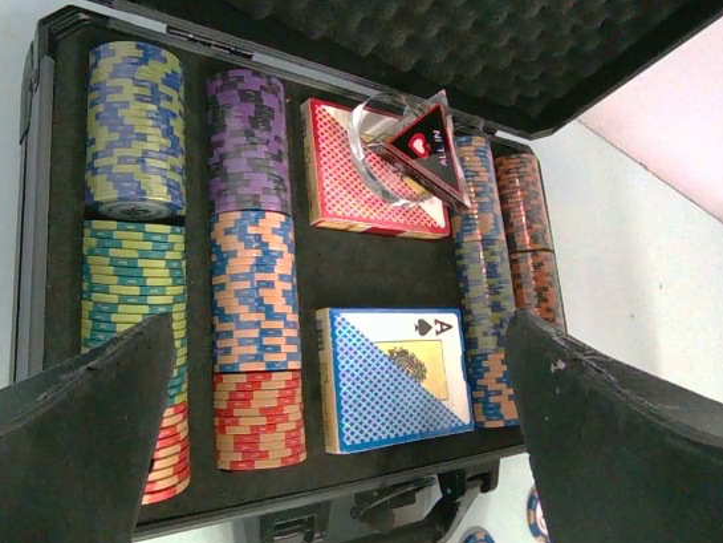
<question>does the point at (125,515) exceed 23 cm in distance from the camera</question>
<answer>No</answer>
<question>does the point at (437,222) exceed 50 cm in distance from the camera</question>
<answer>No</answer>
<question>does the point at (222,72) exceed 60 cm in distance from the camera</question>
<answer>No</answer>
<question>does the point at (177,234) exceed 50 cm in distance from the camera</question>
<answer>No</answer>
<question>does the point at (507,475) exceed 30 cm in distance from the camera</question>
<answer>Yes</answer>
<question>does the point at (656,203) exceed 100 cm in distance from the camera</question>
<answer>No</answer>
